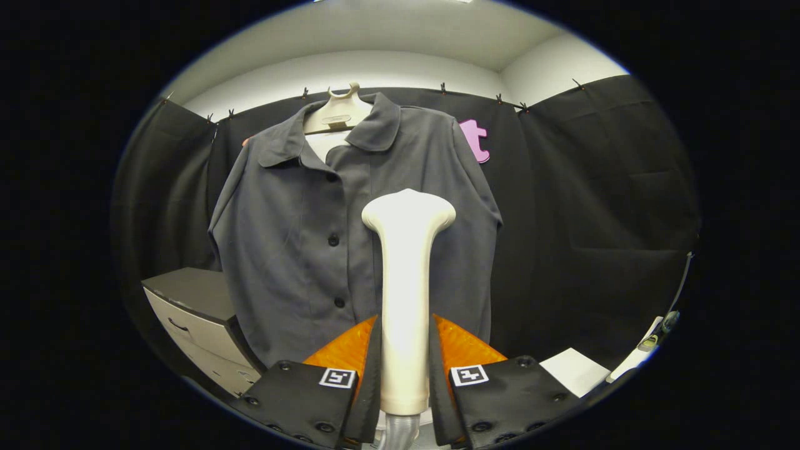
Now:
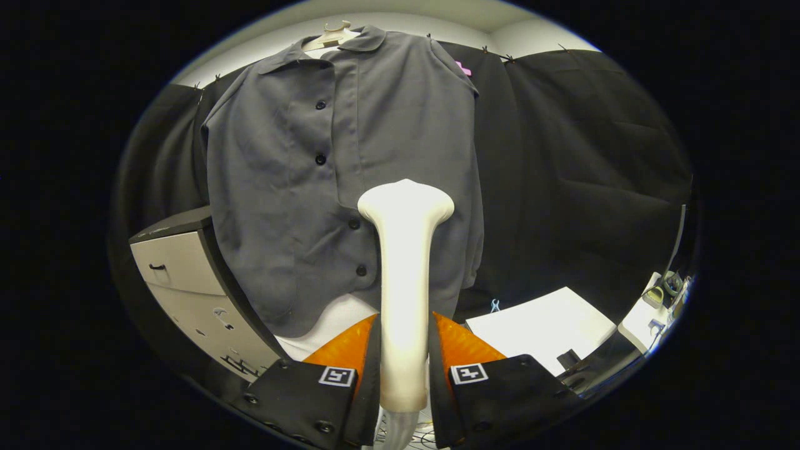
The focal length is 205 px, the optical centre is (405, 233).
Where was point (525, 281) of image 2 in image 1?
[533, 343]
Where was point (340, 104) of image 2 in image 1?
[354, 237]
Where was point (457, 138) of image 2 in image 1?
[475, 286]
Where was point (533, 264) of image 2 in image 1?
[542, 328]
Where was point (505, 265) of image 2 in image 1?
[514, 330]
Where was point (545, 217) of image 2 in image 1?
[556, 284]
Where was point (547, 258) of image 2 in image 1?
[556, 322]
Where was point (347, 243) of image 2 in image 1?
hidden
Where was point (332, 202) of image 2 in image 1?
hidden
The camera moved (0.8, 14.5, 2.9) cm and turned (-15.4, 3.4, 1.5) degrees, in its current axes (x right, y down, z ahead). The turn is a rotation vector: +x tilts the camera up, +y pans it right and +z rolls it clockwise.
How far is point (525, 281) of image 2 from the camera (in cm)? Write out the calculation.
Same point in image 1: (533, 343)
Lens distortion: too large to triangulate
Depth: about 104.3 cm
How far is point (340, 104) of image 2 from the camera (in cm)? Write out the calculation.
Same point in image 1: (354, 237)
Lens distortion: too large to triangulate
Depth: about 22.0 cm
